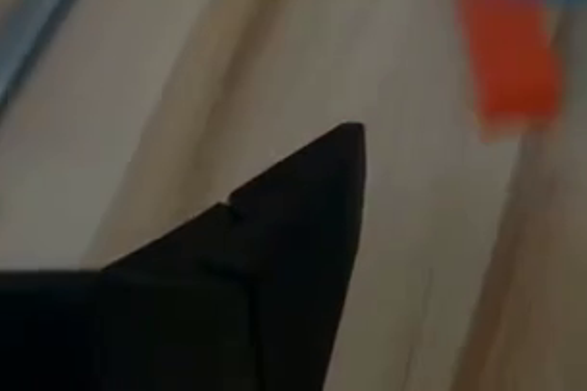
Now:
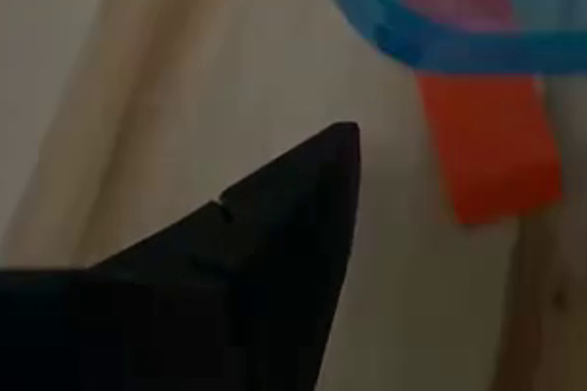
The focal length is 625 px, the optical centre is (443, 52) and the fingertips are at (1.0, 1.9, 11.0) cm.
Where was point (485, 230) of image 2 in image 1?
[502, 129]
